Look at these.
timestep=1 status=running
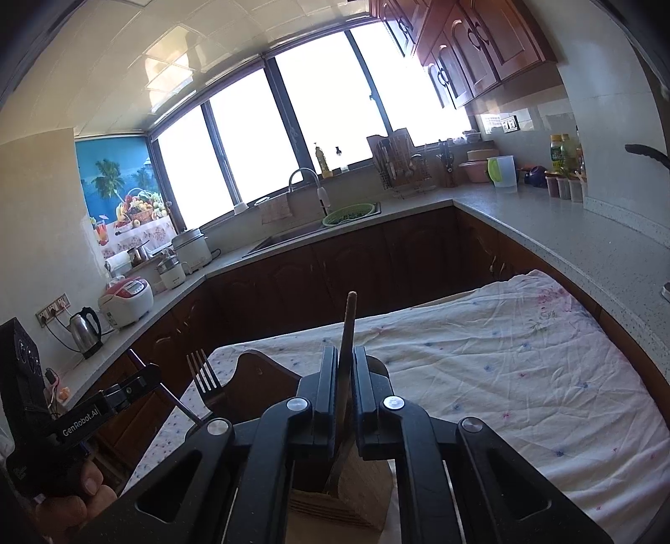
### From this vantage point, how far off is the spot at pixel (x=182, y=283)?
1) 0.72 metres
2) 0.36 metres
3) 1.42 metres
3

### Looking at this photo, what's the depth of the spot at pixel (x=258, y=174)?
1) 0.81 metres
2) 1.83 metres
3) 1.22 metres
2

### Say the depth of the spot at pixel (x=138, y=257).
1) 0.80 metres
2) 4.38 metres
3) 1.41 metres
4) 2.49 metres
3

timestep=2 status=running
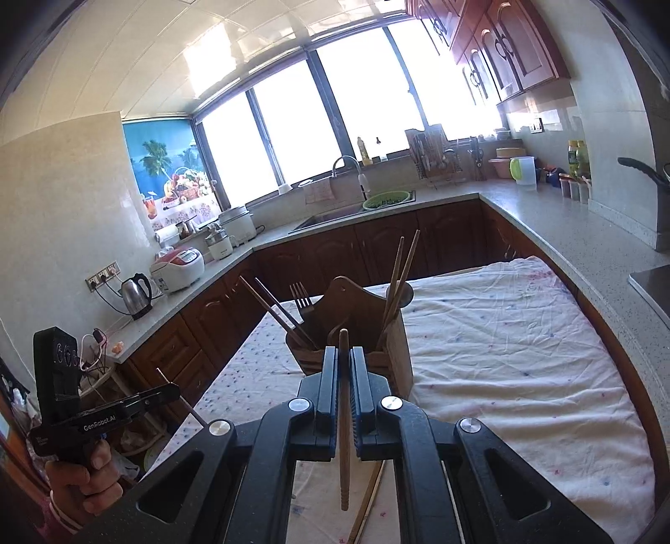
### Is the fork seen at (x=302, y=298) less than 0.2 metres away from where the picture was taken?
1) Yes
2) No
2

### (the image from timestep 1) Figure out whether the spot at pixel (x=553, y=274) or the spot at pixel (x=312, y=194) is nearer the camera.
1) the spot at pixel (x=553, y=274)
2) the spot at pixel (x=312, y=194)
1

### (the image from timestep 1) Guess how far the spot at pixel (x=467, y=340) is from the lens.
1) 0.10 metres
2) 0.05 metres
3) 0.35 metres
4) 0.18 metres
3

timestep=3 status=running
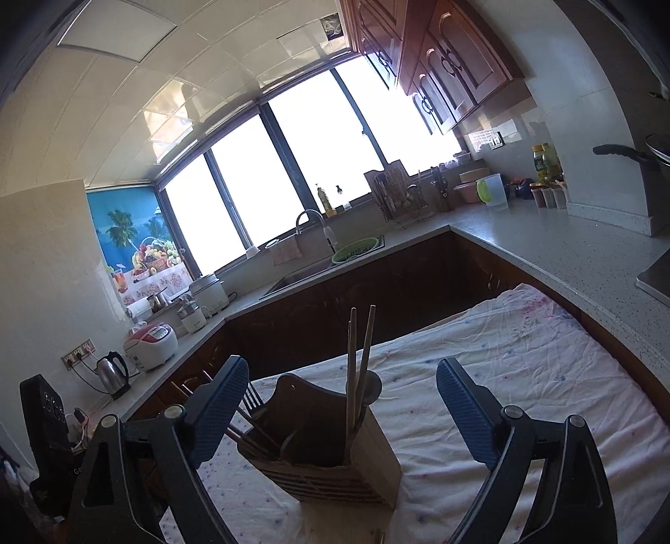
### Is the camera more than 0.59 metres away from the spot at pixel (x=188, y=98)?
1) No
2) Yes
2

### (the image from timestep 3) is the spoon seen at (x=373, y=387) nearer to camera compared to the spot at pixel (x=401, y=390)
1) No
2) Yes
2

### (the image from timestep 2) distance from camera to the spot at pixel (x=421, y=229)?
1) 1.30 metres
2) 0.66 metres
1

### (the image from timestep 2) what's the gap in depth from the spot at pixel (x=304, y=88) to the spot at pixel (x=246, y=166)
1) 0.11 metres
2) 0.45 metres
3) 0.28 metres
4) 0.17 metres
2

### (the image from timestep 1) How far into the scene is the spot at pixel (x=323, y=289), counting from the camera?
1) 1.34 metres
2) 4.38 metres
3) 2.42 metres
1

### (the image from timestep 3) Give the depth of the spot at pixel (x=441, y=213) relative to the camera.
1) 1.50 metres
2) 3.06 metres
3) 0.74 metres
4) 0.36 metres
1

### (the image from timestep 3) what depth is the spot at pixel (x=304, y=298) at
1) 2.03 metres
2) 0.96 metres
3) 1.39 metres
3

